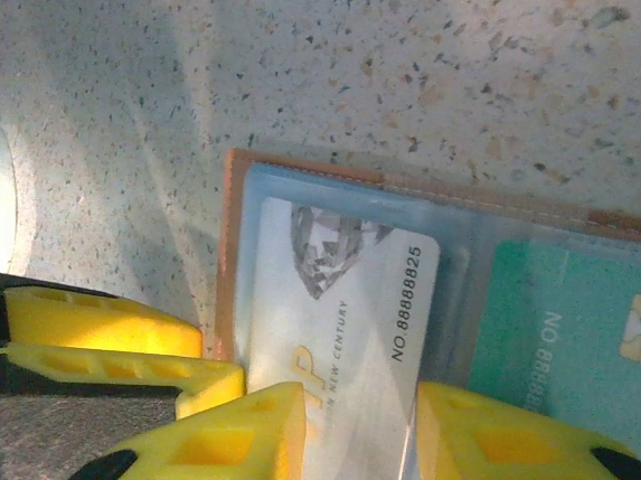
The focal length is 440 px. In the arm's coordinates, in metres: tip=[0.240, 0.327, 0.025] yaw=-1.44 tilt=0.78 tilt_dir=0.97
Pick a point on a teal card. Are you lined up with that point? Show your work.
Teal card: at (576, 339)
Spot straight below the gripper: (384, 393)
Gap right in the image: about 0.041 m
Gap up in the image: about 0.017 m
Image right, in the arm's axes = (cos(yaw), sin(yaw)) = (cos(-1.44), sin(-1.44)) = (0.130, -0.991)
Image up, in the arm's axes = (-sin(yaw), cos(yaw)) = (0.991, 0.130)
Move = gap right * image right + gap up * image up = 0.041 * (0.130, -0.991) + 0.017 * (0.991, 0.130) = (0.022, -0.038) m
New position = tip + move = (0.240, 0.327) + (0.022, -0.038) = (0.262, 0.289) m
Length of the move = sqrt(0.022^2 + (-0.038)^2) = 0.044 m
Lined up (within 0.02 m)? 0.044 >= 0.02, so no
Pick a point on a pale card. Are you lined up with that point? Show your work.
Pale card: at (330, 327)
Spot straight below the gripper: (384, 393)
Gap right in the image: about -0.014 m
Gap up in the image: about 0.014 m
Image right, in the arm's axes = (cos(yaw), sin(yaw)) = (cos(-1.44), sin(-1.44)) = (0.130, -0.991)
Image up, in the arm's axes = (-sin(yaw), cos(yaw)) = (0.991, 0.130)
Move = gap right * image right + gap up * image up = -0.014 * (0.130, -0.991) + 0.014 * (0.991, 0.130) = (0.012, 0.016) m
New position = tip + move = (0.240, 0.327) + (0.012, 0.016) = (0.252, 0.343) m
Length of the move = sqrt(0.012^2 + 0.016^2) = 0.02000 m
Lined up (within 0.02 m)? 0.02000 >= 0.02, so no
